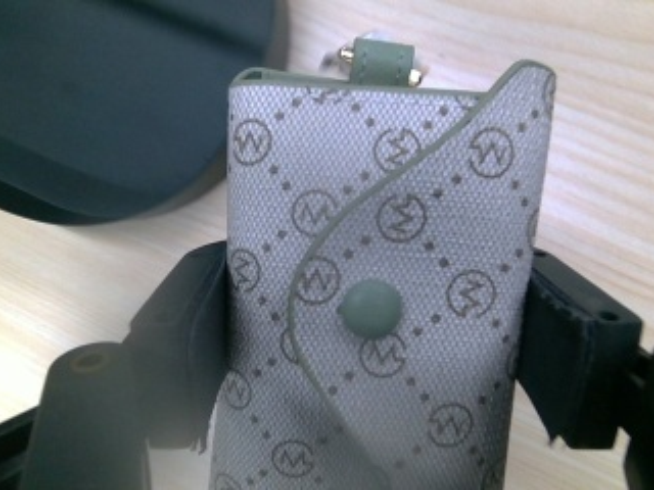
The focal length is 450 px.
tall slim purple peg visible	NO
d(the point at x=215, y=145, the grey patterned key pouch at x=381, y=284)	12.3 cm
